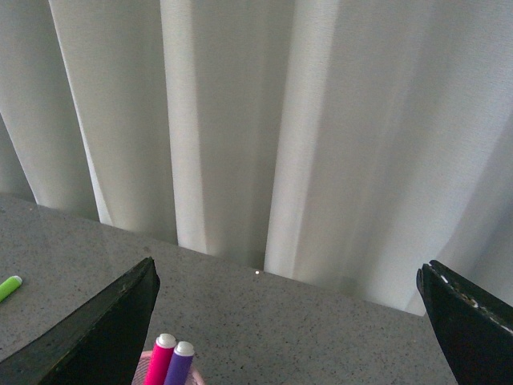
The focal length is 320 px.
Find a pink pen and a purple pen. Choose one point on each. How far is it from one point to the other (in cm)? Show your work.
Pink pen: at (166, 342), depth ≈ 23.1 cm
Purple pen: at (184, 350), depth ≈ 22.6 cm
Difference in the image plane ≈ 1.5 cm
Depth difference = 23.1 − 22.6 = 0.5 cm
Straight-line distance = √(difference in the image plane² + depth difference²) = √(1.5² + 0.5²) = 1.6 cm
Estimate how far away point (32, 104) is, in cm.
46.4
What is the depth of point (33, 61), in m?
0.435
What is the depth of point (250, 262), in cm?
53.0
